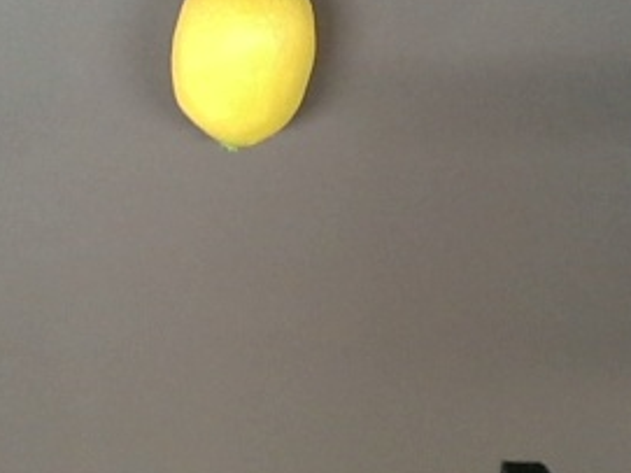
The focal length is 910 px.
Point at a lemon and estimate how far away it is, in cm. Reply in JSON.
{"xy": [245, 26], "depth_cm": 37.5}
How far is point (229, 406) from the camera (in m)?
0.508
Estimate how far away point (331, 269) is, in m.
0.475
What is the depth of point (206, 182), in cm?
46.0
